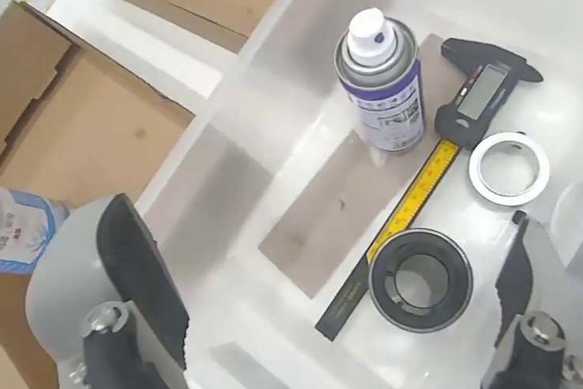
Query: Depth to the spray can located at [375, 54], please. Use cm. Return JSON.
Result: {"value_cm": 17.9}
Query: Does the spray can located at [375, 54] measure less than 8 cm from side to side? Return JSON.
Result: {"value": true}
